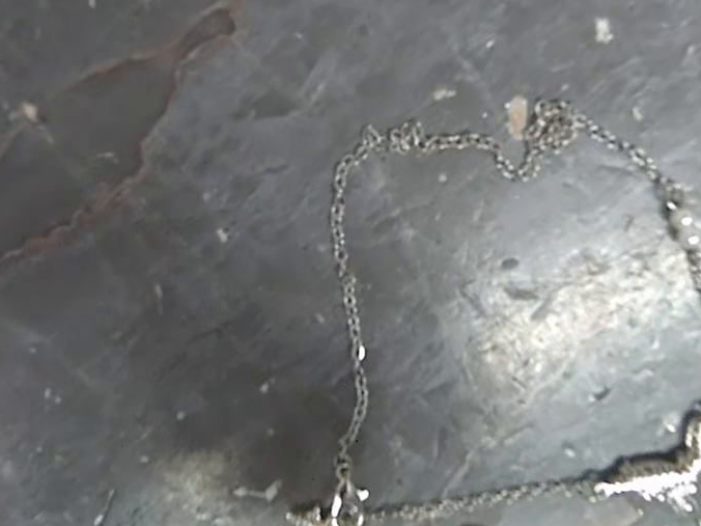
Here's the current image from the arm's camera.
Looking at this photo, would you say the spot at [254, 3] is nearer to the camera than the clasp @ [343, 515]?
yep

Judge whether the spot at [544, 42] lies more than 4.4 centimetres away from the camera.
yep

